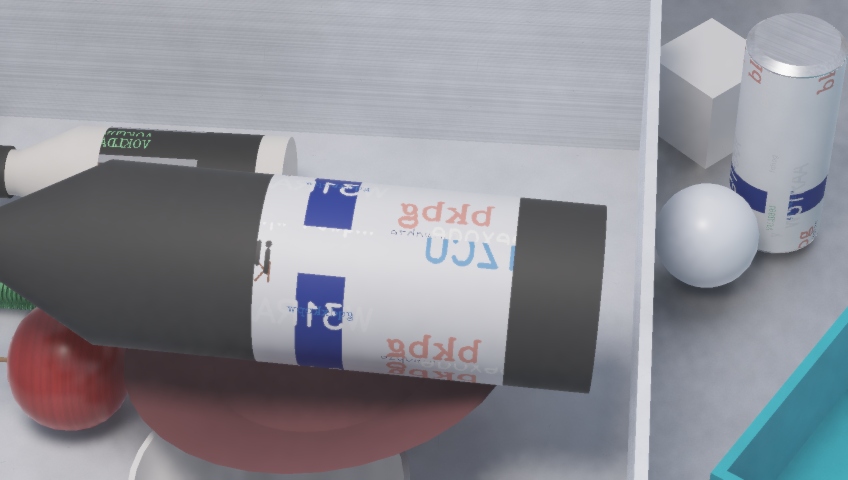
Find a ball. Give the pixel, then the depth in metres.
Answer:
[706, 235], 1.054 metres

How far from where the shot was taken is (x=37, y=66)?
3.860 ft

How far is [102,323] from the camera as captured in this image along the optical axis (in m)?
0.903

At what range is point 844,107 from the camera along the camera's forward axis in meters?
1.203

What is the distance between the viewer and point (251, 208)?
895mm

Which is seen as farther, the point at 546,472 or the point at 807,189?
the point at 807,189

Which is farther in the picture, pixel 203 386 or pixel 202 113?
pixel 202 113

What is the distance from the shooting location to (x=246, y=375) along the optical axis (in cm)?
98.4

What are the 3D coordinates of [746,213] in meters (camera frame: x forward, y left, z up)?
(1.065, -0.173, 0.014)

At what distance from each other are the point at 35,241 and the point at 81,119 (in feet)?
1.010

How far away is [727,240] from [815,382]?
0.110 meters

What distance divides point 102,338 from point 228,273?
0.073 m

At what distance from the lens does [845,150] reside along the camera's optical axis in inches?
46.23

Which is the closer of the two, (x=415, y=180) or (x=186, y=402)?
(x=186, y=402)

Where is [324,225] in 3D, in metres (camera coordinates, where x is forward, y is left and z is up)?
(0.890, 0.045, 0.007)

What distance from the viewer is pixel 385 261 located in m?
0.883

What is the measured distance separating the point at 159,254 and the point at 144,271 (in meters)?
0.010

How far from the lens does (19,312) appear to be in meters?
1.085
